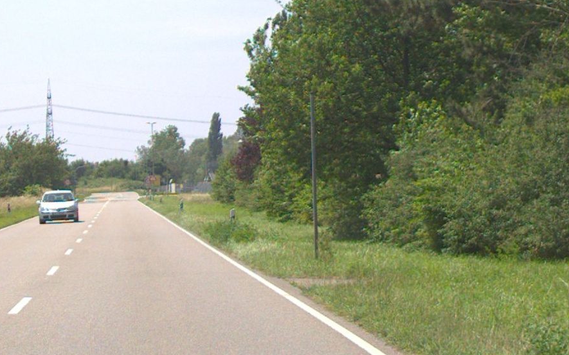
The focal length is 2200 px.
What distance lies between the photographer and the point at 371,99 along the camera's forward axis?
201 feet

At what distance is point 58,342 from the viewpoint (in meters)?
20.8

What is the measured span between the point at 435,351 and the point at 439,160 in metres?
29.6

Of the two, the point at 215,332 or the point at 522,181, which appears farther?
the point at 522,181

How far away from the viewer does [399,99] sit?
200ft

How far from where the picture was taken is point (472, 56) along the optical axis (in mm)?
62217

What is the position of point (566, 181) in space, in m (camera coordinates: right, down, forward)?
(5.07, 0.07, 40.05)

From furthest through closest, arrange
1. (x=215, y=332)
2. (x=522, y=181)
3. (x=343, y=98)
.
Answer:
(x=343, y=98)
(x=522, y=181)
(x=215, y=332)

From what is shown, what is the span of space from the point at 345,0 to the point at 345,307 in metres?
36.1

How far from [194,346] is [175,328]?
2.58 metres

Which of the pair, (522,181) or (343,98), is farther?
(343,98)

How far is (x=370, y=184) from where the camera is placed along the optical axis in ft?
208

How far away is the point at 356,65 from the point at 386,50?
1.38 m

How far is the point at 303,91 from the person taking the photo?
6194cm

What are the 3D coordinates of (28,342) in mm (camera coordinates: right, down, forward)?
(-2425, 1557, 20809)

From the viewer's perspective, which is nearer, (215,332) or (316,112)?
(215,332)

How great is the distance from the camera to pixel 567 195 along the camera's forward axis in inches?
1498

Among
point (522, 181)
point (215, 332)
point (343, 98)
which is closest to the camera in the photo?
point (215, 332)

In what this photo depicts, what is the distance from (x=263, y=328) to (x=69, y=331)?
204 cm

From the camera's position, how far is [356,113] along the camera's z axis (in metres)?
61.7

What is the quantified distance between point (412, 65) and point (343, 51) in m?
2.16

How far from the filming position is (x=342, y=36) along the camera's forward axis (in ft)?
204

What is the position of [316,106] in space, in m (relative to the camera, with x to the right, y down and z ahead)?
(0.90, -2.04, 63.24)
